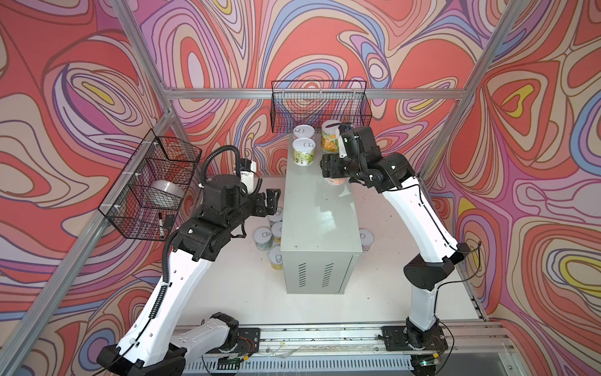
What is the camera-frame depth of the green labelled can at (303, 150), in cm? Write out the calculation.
Physical size ≈ 10.0 cm
Opposite edges: (303, 136), (303, 165)
Size in pixels = 165 - 136 = 29 px
Focal length ≈ 230 px
Distance = focal length × physical size / size in pixels = 230 × 10.0 / 29 = 79.3 cm
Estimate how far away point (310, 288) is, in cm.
78.7
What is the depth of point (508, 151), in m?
0.75
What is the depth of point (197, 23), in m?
0.76
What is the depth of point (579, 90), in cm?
55.8
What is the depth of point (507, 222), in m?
0.75
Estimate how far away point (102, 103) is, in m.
0.64
